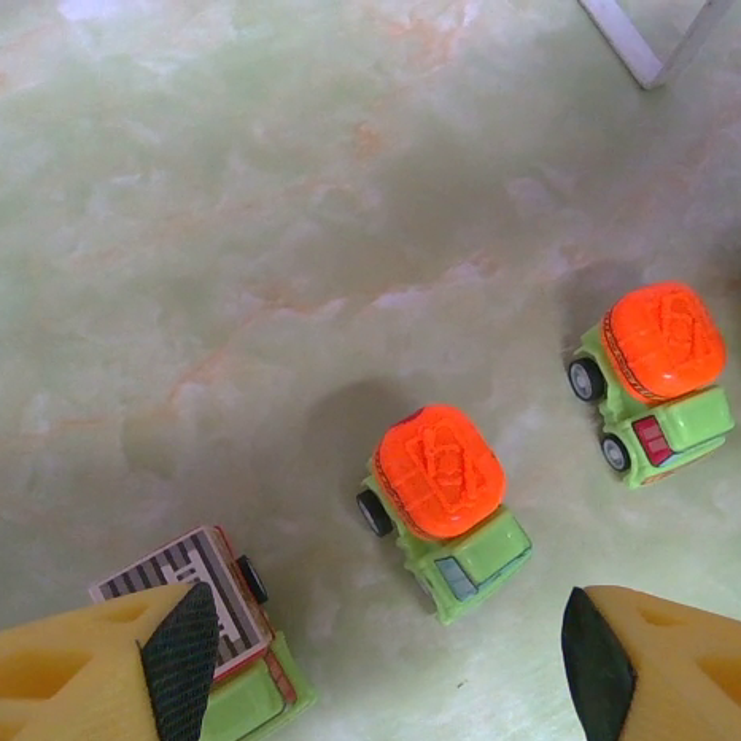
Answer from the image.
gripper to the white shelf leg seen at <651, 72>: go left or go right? Right, that's it.
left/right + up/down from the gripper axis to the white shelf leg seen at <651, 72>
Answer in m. Shift 0.092 metres right and 0.061 metres up.
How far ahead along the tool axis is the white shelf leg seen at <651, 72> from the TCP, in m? It's 0.184 metres.
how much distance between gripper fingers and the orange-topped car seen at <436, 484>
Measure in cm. I estimate 4.6 centimetres.
